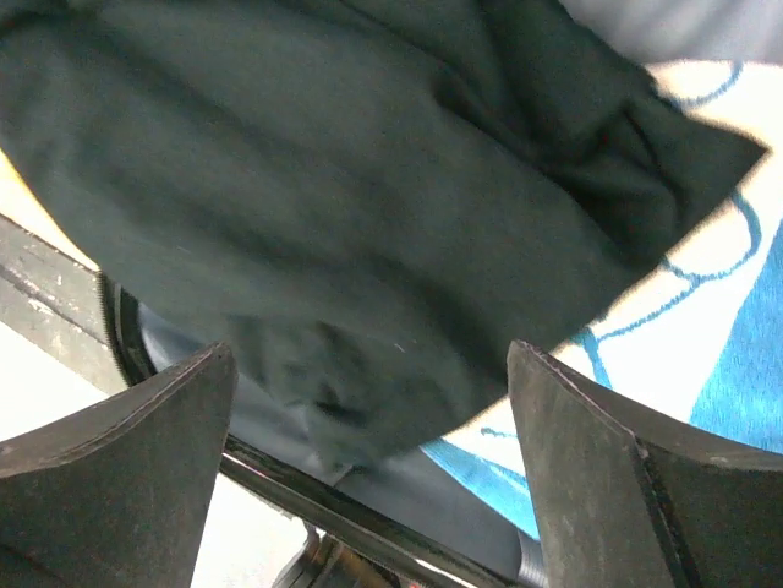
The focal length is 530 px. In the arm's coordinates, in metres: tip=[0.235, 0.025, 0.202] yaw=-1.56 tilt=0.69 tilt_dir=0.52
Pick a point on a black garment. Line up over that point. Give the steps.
Black garment: pixel (378, 183)
Spot straight below the gripper: (439, 274)
Offset right in the image ≈ -0.024 m
Offset up in the image ≈ 0.040 m
Image right, in the arm's axes = (cos(yaw), sin(yaw)) = (cos(-1.56), sin(-1.56)) = (0.011, -1.000)
Image up, in the arm's axes = (-sin(yaw), cos(yaw)) = (1.000, 0.011)
Move = offset right × image right + offset up × image up = -0.024 × (0.011, -1.000) + 0.040 × (1.000, 0.011) = (0.040, 0.024) m
Goal = tip + move = (0.235, 0.025) + (0.040, 0.024) = (0.275, 0.049) m
Length of the move = √(0.040² + 0.024²) = 0.047 m
Lined up to begin with (within 0.02 m)? 0.047 ≥ 0.02, so no
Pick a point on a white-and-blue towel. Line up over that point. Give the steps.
White-and-blue towel: pixel (742, 342)
Spot straight below the gripper: (439, 274)
Offset right in the image ≈ 0.131 m
Offset up in the image ≈ -0.031 m
Image right, in the arm's axes = (cos(yaw), sin(yaw)) = (cos(-1.56), sin(-1.56)) = (0.011, -1.000)
Image up, in the arm's axes = (-sin(yaw), cos(yaw)) = (1.000, 0.011)
Move = offset right × image right + offset up × image up = 0.131 × (0.011, -1.000) + (-0.031) × (1.000, 0.011) = (-0.030, -0.131) m
Goal = tip + move = (0.235, 0.025) + (-0.030, -0.131) = (0.205, -0.106) m
Length of the move = √((-0.030)² + (-0.131)²) = 0.134 m
Lined up to begin with (within 0.02 m)? 0.134 ≥ 0.02, so no
